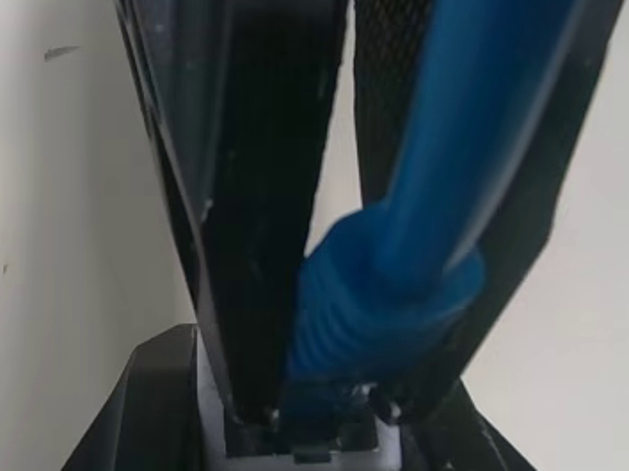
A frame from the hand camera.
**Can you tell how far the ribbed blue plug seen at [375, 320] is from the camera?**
0.055 m.

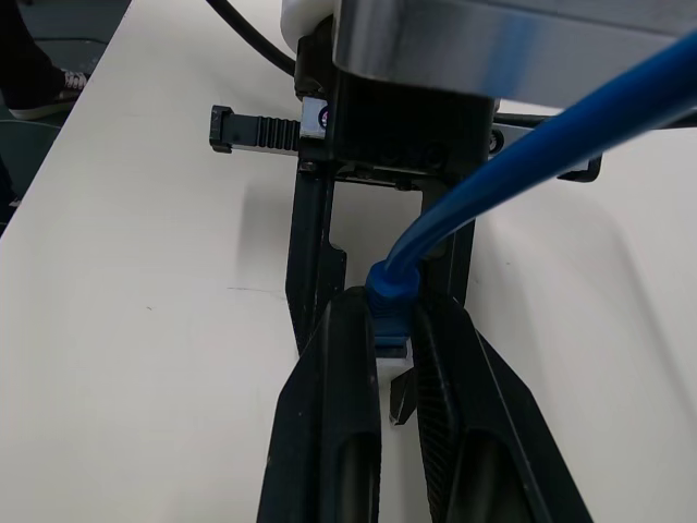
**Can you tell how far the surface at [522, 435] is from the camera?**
0.059 m.

